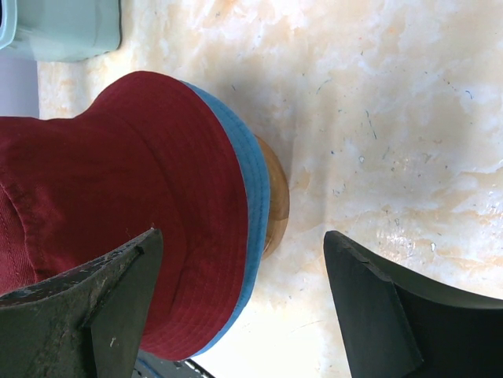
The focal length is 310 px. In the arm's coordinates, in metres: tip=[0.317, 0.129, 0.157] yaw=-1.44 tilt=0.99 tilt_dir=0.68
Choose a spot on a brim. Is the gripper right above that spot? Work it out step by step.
Brim: pixel (251, 181)
Spot straight below the gripper: (350, 205)
Offset right in the picture: about -0.043 m
Offset up in the picture: about 0.022 m
Picture right, in the arm's axes = (cos(yaw), sin(yaw)) = (cos(-1.44), sin(-1.44)) = (0.130, -0.991)
Picture up, in the arm's axes = (-sin(yaw), cos(yaw)) = (0.991, 0.130)
Move = offset right * picture right + offset up * picture up = -0.043 * (0.130, -0.991) + 0.022 * (0.991, 0.130) = (0.016, 0.045) m
New position = tip + move = (0.317, 0.129) + (0.016, 0.045) = (0.333, 0.174) m
Length of the move = sqrt(0.016^2 + 0.045^2) = 0.048 m
Lined up (within 0.02 m)? 0.048 >= 0.02, so no
